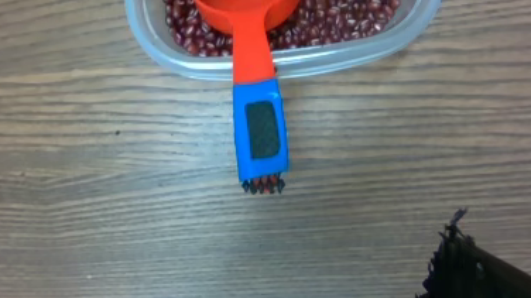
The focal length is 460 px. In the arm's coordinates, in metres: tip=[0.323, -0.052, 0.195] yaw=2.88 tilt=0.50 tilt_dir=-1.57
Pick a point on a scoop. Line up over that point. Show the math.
Scoop: at (259, 141)
Going straight down, the gripper lands at: (247, 184)
Offset right in the image ≈ 0.005 m
Offset up in the image ≈ 0.018 m
Image right, in the arm's axes = (cos(yaw), sin(yaw)) = (cos(2.88), sin(2.88)) = (-0.966, 0.259)
Image up, in the arm's axes = (-sin(yaw), cos(yaw)) = (-0.259, -0.966)
Move = offset right × image right + offset up × image up = 0.005 × (-0.966, 0.259) + 0.018 × (-0.259, -0.966) = (-0.009, -0.016) m
Target = tip + move = (0.323, -0.052) + (-0.009, -0.016) = (0.314, -0.068) m
Length of the move = √((-0.009)² + (-0.016)²) = 0.018 m
Lined up to begin with (within 0.02 m)? 0.018 < 0.02, so yes
